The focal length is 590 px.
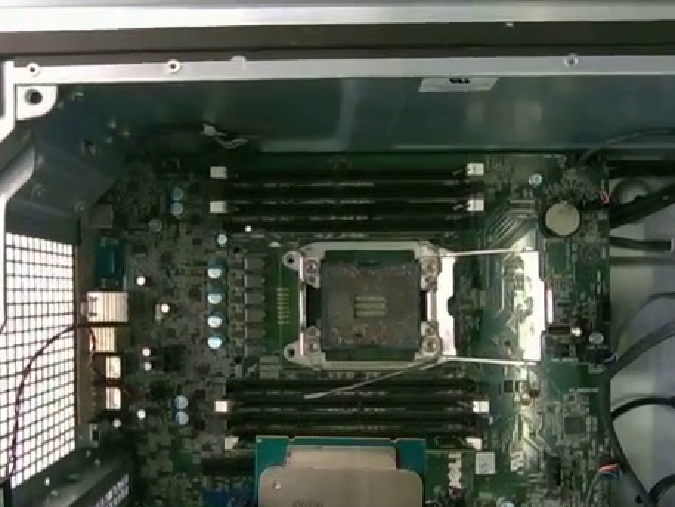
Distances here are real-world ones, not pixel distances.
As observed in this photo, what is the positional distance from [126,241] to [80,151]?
0.328 ft

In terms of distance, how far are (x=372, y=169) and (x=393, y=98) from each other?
95 millimetres

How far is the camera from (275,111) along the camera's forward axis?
28.4 centimetres

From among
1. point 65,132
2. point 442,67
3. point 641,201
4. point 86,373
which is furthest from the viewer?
point 641,201

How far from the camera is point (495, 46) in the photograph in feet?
0.683

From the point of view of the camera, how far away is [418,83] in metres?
0.249

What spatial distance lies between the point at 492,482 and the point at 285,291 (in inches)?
6.65

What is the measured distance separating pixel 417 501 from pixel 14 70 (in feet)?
0.640

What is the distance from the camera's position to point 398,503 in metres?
0.148

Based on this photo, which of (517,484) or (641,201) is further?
(641,201)

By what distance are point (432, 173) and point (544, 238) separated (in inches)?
3.07

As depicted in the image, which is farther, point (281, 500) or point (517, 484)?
point (517, 484)

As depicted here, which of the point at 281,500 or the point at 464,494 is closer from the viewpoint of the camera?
the point at 281,500

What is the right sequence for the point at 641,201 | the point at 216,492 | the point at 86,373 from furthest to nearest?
the point at 641,201 → the point at 216,492 → the point at 86,373

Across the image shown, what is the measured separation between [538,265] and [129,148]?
234 mm

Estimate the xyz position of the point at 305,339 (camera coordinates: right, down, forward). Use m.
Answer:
(-0.020, 0.051, 0.346)

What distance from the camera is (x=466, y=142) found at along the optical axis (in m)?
0.344

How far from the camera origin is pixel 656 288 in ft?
1.225

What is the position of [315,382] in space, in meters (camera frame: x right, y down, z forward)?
(-0.013, 0.077, 0.346)

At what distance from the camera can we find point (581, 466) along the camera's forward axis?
1.148 feet

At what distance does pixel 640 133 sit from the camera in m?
0.323

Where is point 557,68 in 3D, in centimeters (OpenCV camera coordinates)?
(7.5, -6.3, 20.9)

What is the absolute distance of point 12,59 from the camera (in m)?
0.206
